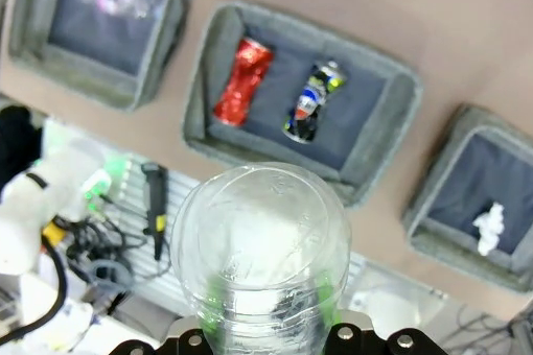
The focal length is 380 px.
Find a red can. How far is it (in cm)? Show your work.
Pixel: (253, 61)
Edges: (230, 77), (256, 89)
Apparent size = √((256 − 230)² + (89 − 77)²) = 29 px
Actual size ≈ 4.0 cm
Distance = focal length × actual size ÷ apparent size = 380 × 4.0 ÷ 29 = 52.4 cm
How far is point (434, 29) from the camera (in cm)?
45.8
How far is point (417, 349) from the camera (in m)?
0.09
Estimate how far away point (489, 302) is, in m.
0.63
